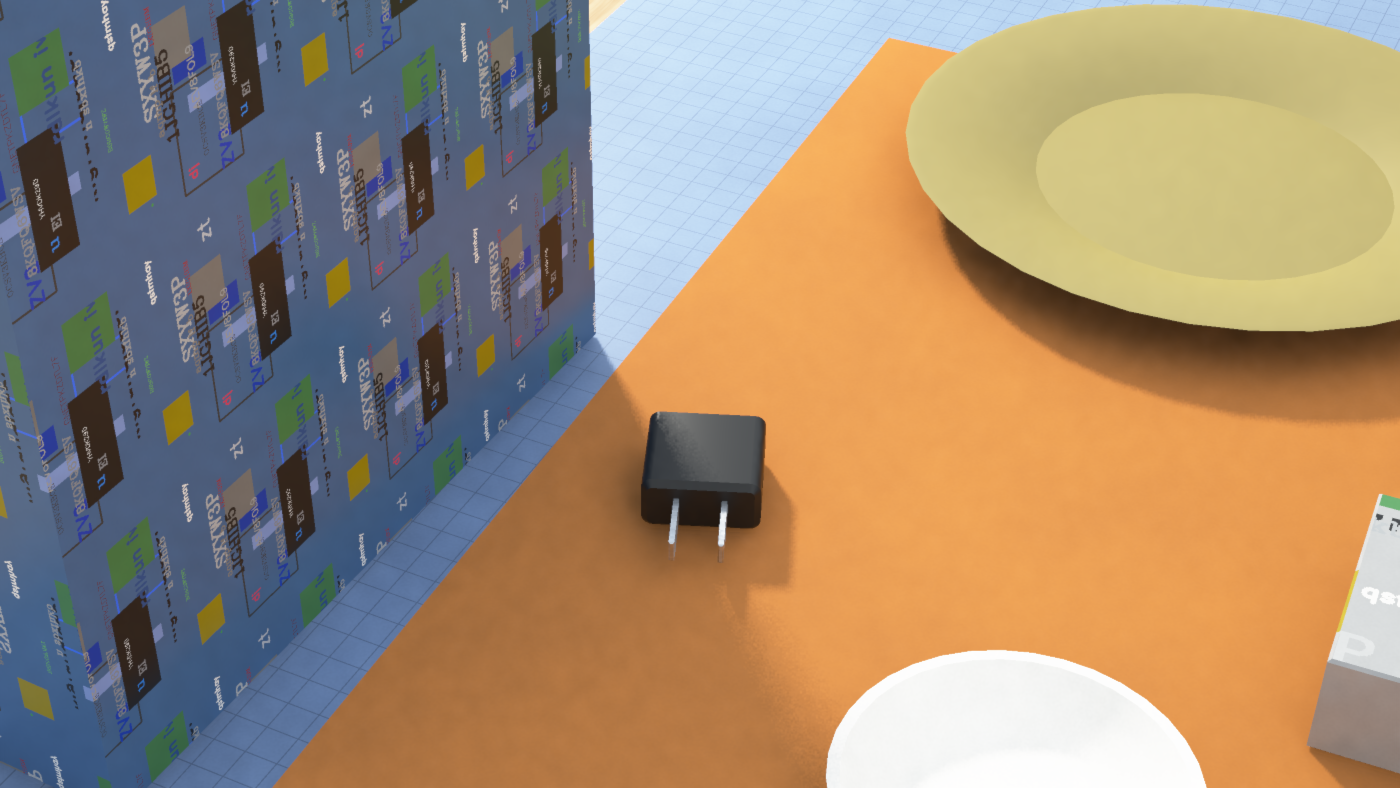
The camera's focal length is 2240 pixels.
The camera sees the plate seen at 1177,162 at a depth of 74 cm.
The nearer to the camera, of the plug seen at 703,472 and the surface at 595,176, is the plug seen at 703,472.
The surface at 595,176 and the plate seen at 1177,162 sit about 19 cm from each other.
In this image, the depth of the surface at 409,29 is roughly 52 cm.
